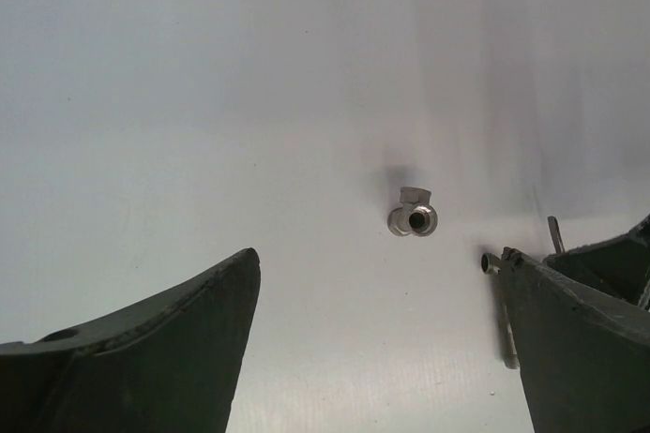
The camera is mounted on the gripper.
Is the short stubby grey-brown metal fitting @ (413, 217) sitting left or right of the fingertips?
Right.
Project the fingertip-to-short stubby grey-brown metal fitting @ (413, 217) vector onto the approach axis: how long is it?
4.6 inches.
